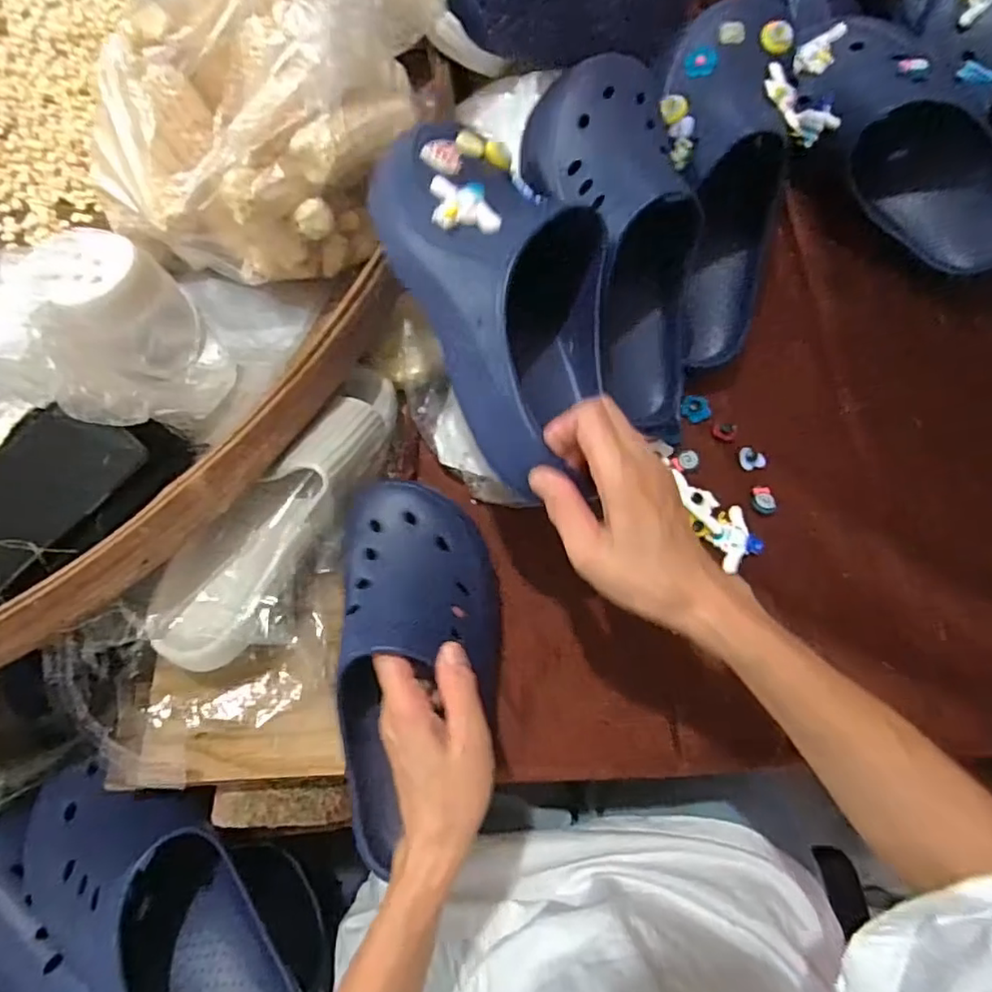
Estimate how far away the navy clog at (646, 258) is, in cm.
45.1
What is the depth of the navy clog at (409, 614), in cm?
40.5
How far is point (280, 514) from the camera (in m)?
0.401
